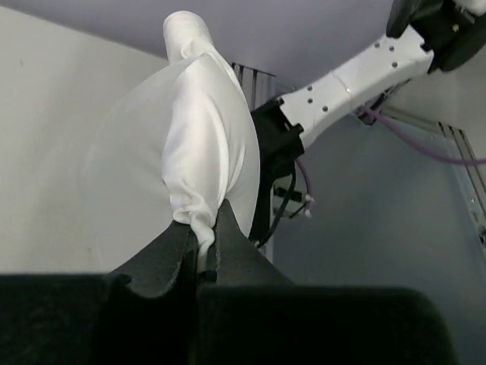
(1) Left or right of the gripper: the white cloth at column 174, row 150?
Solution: left
